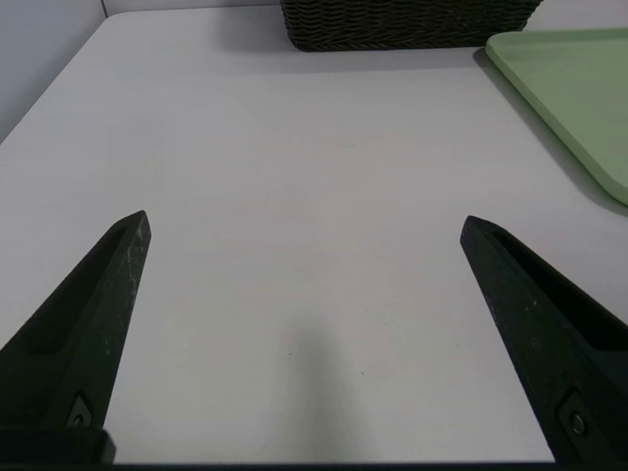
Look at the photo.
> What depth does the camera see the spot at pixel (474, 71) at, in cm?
The depth is 41.1 centimetres.
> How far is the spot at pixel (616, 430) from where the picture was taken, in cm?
7.3 centimetres, roughly.
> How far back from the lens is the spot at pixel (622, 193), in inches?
I'd say 10.6 inches.
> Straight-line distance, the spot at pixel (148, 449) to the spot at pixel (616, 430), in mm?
Around 155 millimetres, point to point.
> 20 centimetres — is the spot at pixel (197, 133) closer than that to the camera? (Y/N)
N
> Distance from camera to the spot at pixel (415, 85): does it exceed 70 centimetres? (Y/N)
N
